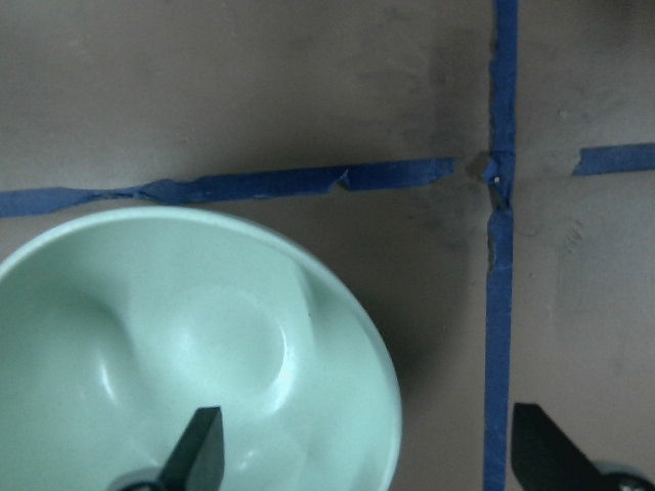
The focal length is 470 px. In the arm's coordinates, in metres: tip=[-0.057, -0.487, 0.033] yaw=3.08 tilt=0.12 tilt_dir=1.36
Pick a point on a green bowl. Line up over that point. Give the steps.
Green bowl: pixel (144, 316)
Going straight down, the gripper lands at: (365, 419)
Offset right in the picture ≈ -0.084 m
Offset up in the picture ≈ 0.028 m
Picture right, in the arm's axes = (cos(yaw), sin(yaw)) = (cos(3.08), sin(3.08)) = (-0.998, 0.062)
Picture up, in the arm's axes = (-sin(yaw), cos(yaw)) = (-0.062, -0.998)
Move = offset right · picture right + offset up · picture up = -0.084 · (-0.998, 0.062) + 0.028 · (-0.062, -0.998) = (0.082, -0.033) m
New position = tip + move = (-0.057, -0.487) + (0.082, -0.033) = (0.025, -0.520) m
Length of the move = √(0.082² + (-0.033)²) = 0.088 m
Already lined up (within 0.02 m)? 0.088 ≥ 0.02, so no
